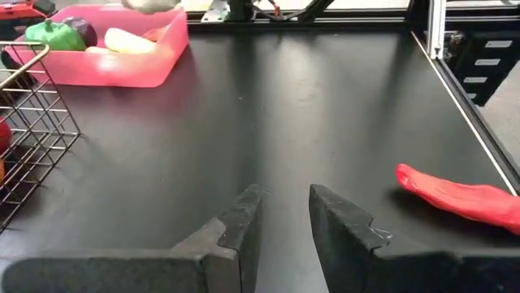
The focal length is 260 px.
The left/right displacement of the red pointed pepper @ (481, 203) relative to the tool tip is 19 cm to the right.
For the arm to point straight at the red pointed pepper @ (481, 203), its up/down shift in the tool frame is 7 cm down.
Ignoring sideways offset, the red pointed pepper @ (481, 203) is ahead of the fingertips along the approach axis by 11 cm.
